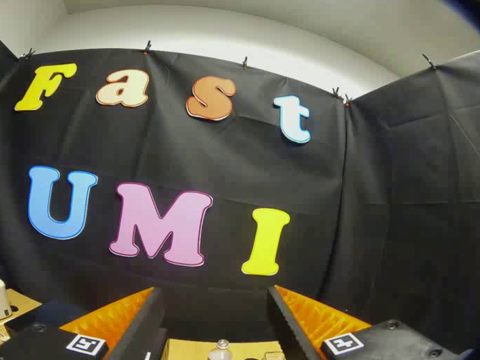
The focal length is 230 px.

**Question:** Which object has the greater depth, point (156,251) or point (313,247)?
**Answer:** Point (313,247).

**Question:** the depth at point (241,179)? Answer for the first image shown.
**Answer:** Roughly 79.0 cm.

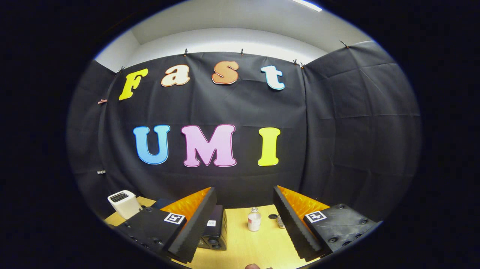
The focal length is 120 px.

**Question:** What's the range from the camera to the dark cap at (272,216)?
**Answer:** Roughly 54.1 cm.

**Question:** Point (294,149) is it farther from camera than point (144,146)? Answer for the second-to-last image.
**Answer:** Yes.

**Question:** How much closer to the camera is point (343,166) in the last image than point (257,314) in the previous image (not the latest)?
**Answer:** 15.9 cm.

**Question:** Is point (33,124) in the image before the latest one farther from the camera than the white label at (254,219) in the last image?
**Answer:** Yes.

